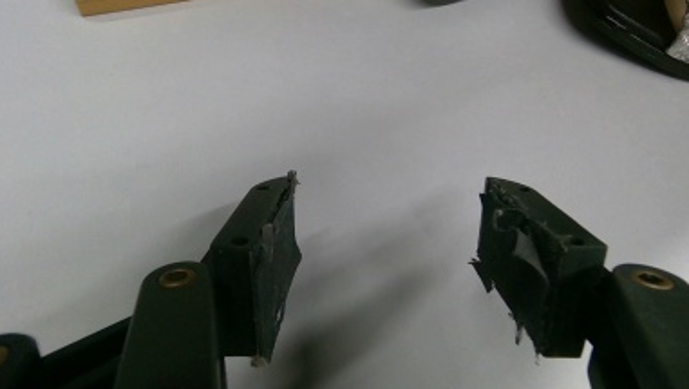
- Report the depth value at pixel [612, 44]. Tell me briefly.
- Close to 203 mm.
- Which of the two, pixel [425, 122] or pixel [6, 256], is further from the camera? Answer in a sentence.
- Pixel [425, 122] is the more distant one.
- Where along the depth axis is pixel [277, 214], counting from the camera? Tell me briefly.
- Somewhere near 83 mm.
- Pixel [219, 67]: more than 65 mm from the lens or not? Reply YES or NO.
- YES
